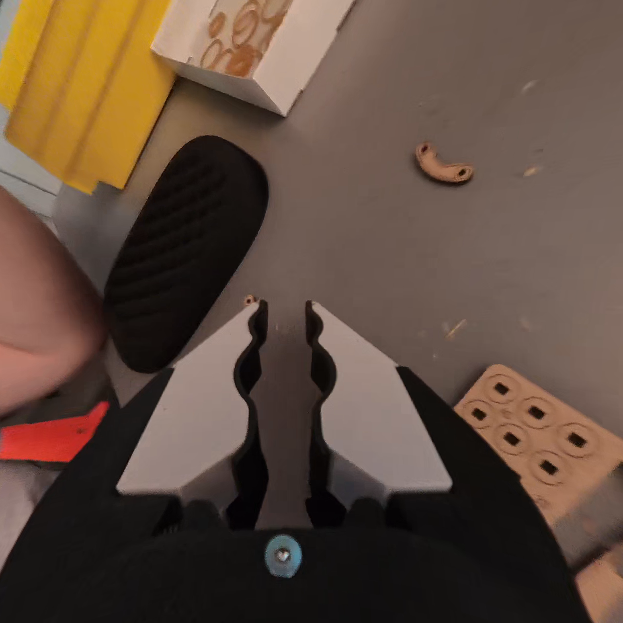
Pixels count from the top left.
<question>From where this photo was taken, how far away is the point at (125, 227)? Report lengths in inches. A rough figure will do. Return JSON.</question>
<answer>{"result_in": 13}</answer>
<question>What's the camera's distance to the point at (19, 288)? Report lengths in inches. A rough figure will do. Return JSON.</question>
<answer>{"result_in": 8}</answer>
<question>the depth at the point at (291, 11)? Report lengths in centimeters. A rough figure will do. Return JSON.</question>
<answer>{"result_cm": 19}</answer>
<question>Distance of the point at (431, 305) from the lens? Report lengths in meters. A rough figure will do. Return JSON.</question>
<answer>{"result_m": 0.14}</answer>
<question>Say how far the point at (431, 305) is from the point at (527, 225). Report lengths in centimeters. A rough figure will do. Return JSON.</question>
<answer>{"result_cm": 5}</answer>
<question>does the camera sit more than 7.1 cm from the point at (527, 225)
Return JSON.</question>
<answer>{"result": true}</answer>
